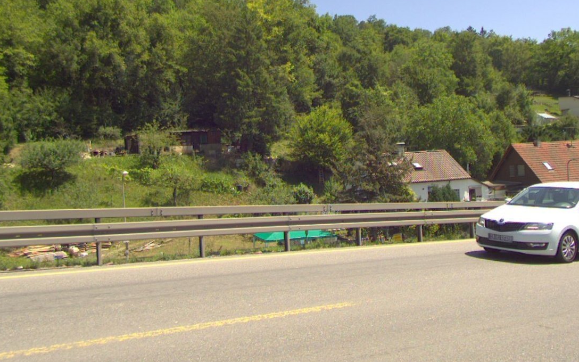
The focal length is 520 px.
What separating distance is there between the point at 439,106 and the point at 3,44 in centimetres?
5413

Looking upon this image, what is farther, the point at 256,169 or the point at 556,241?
the point at 256,169

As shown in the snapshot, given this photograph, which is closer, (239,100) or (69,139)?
(69,139)

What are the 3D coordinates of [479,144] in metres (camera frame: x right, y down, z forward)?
(23.18, -4.34, 66.12)

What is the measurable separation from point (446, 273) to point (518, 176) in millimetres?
59347

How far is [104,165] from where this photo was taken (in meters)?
53.1

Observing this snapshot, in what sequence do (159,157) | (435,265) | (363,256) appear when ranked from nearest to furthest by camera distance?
(435,265), (363,256), (159,157)

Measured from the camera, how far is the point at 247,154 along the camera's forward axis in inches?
2368

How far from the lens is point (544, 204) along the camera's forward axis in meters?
10.9

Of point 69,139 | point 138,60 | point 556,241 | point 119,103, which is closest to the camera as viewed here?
point 556,241

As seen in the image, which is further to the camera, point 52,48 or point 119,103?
point 119,103

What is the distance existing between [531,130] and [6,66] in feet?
231

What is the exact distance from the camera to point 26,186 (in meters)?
47.6

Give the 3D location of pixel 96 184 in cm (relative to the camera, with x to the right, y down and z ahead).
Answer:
(-1929, 31, 5095)

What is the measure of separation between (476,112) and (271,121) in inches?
1069

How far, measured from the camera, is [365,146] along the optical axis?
43296 millimetres

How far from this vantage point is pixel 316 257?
375 inches

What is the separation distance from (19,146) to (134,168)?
11.2 metres

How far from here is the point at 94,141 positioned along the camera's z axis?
61.3 metres

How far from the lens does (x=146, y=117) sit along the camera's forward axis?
68886mm

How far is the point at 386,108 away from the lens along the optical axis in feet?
249

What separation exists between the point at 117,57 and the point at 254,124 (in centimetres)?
2093

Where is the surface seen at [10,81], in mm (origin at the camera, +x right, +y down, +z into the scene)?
(-35123, -11964, 63378)
